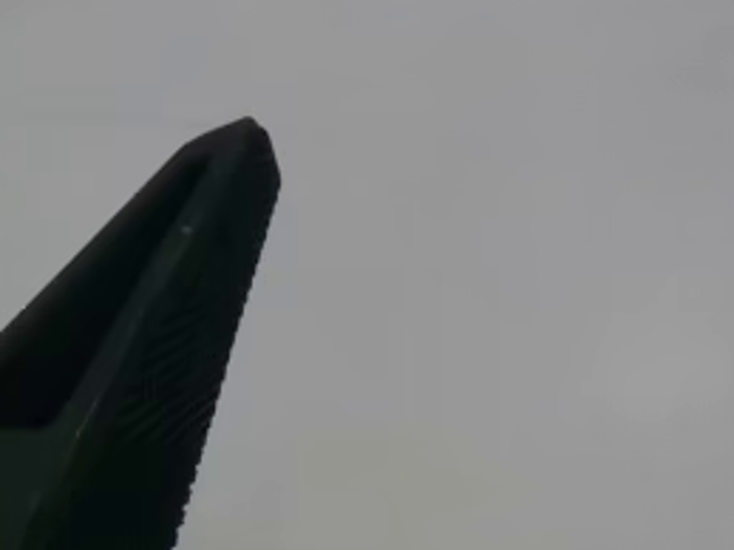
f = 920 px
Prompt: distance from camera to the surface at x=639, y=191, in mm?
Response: About 314 mm.

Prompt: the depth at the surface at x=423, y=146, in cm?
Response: I'd estimate 33 cm.

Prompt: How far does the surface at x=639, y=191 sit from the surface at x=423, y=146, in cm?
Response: About 8 cm, straight-line.

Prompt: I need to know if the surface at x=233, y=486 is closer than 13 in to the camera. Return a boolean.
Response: True

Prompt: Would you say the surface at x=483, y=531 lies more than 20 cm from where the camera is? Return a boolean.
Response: True

